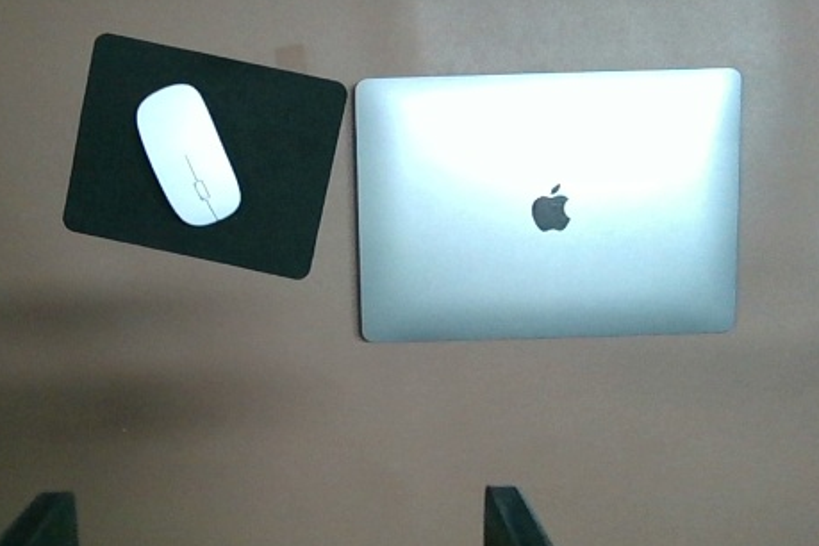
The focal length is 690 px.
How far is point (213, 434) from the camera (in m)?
0.577
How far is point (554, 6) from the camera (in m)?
0.539
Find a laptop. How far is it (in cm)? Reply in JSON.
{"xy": [562, 204], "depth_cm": 54.8}
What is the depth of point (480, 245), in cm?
55.2
